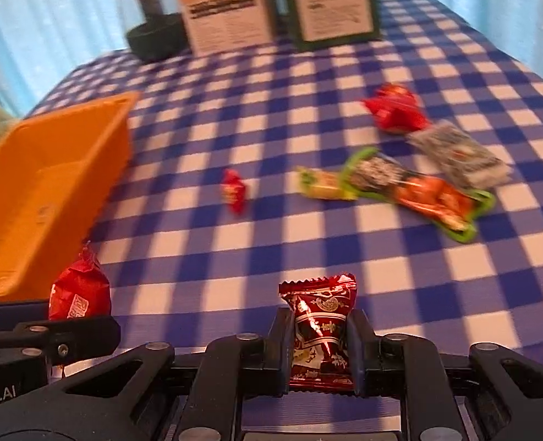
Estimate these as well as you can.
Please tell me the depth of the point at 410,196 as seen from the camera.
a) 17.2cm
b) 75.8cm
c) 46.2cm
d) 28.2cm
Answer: d
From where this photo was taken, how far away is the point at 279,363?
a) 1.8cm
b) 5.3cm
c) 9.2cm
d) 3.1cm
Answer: c
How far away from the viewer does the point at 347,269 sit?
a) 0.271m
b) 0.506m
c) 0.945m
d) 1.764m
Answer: a
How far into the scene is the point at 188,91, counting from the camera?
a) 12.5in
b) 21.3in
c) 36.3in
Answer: b
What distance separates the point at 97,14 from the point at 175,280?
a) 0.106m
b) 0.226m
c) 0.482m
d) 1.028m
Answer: d
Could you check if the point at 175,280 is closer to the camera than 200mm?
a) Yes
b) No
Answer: b
